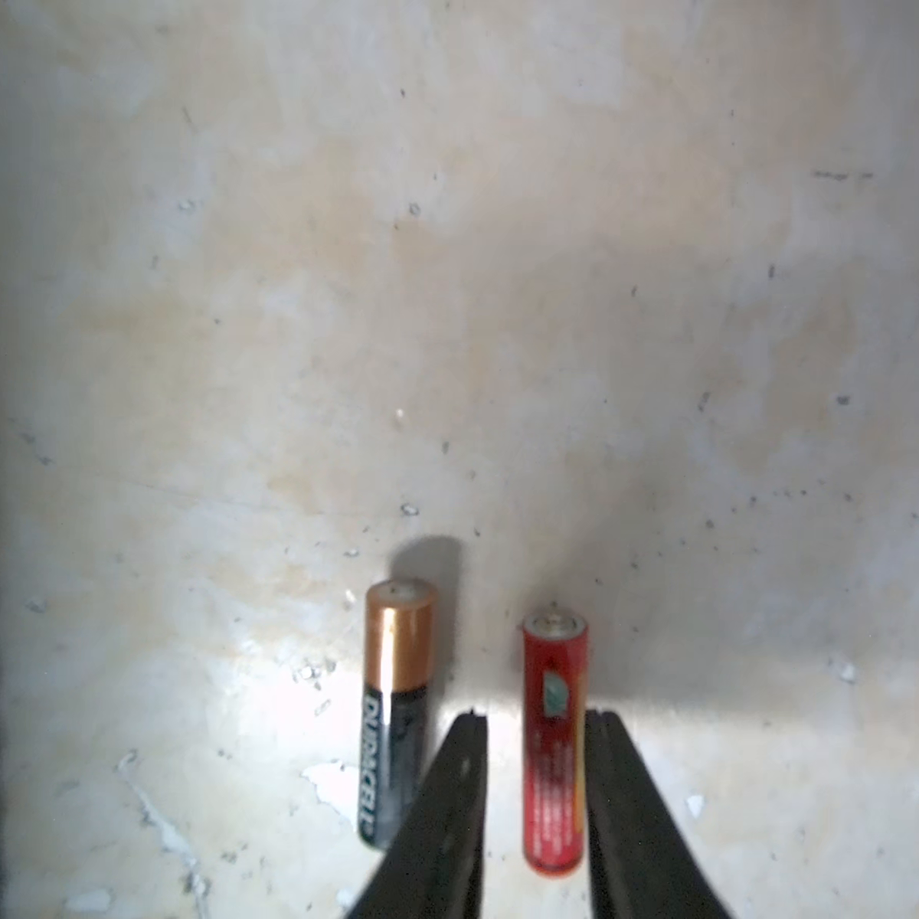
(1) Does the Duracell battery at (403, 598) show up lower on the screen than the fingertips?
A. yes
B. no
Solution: B. no
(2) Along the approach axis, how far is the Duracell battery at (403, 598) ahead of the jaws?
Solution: 1.4 cm.
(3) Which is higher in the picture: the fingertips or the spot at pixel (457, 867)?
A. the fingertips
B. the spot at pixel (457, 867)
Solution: A. the fingertips
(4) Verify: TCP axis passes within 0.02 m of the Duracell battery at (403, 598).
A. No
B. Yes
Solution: A. No
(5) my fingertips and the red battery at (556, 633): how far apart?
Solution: 2.0 cm.
